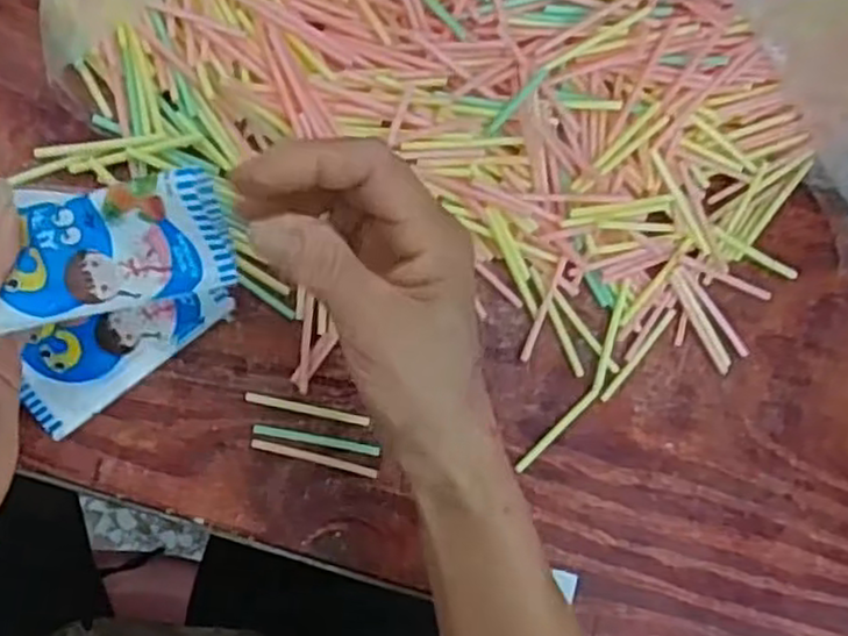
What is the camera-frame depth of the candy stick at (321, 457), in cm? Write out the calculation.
Edges: (250, 441), (378, 474)
Real span across the view: about 6.5 cm
Span in pixels = sqrt((378 - 250)^2 + (474 - 441)^2) = 132 px
Focal length: about 830 px
Distance = focal length * real span / span in pixels = 830 * 6.5 / 132 = 40.9 cm
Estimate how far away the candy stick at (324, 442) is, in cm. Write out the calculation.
Edges: (251, 429), (380, 451)
Real span across the view: about 6.4 cm
Span in pixels = sqrt((380 - 251)^2 + (451 - 429)^2) = 131 px
Distance = focal length * real span / span in pixels = 830 * 6.4 / 131 = 40.5 cm
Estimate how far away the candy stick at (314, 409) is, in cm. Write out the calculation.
Edges: (244, 396), (370, 423)
Real span across the view: about 6.3 cm
Span in pixels = sqrt((370 - 244)^2 + (423 - 396)^2) = 129 px
Distance = focal length * real span / span in pixels = 830 * 6.3 / 129 = 40.5 cm
